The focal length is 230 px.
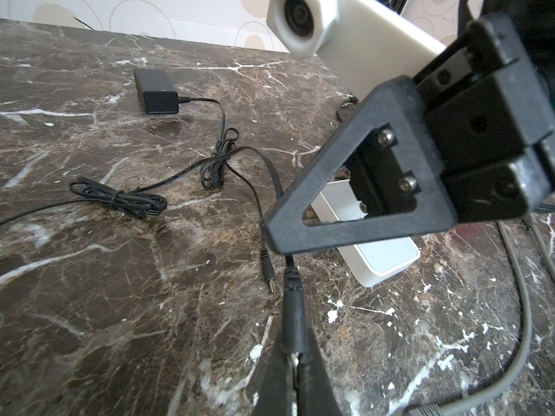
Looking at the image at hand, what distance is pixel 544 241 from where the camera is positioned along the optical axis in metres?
0.33

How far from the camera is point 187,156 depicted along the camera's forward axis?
0.822ft

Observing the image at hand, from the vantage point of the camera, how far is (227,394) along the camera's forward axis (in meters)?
0.14

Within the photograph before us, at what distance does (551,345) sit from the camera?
21.4cm

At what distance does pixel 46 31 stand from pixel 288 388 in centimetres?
48.4

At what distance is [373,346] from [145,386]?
15.1 cm

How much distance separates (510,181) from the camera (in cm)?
7.4

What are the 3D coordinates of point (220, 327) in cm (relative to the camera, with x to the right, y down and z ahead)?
(-3.7, 7.4, 15.8)

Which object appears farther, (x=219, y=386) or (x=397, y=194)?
(x=219, y=386)

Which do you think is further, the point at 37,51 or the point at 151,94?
the point at 37,51

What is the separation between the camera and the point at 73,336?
0.14 m

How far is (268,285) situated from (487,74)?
0.551 feet

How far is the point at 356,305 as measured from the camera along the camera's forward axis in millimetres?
191

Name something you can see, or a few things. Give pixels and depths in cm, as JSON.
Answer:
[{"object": "white switch", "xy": [389, 259], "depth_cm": 20.1}, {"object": "black plug", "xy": [293, 313], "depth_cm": 7.4}]

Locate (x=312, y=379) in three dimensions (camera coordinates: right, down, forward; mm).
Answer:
(10, 45, 65)

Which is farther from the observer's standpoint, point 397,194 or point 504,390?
point 504,390

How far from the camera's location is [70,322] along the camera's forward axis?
142mm

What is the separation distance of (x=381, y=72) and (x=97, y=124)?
26.6cm
